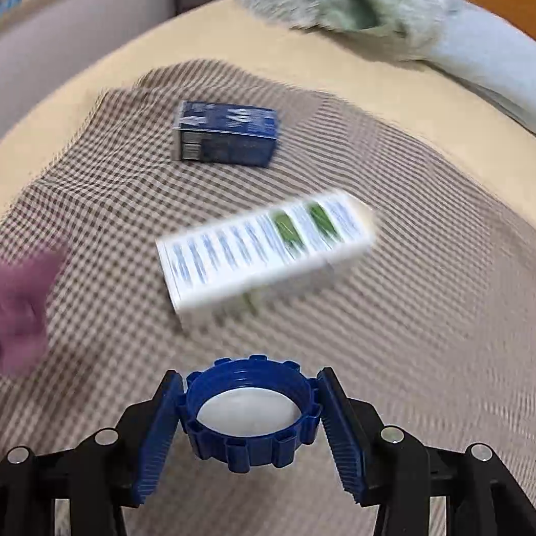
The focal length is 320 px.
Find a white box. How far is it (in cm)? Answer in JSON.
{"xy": [263, 253], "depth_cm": 26.0}
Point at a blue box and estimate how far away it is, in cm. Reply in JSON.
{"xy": [227, 133], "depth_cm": 33.0}
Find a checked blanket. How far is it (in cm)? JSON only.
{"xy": [457, 340], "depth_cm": 33.0}
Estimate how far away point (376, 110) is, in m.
0.495
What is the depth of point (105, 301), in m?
0.308
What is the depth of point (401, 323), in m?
0.330
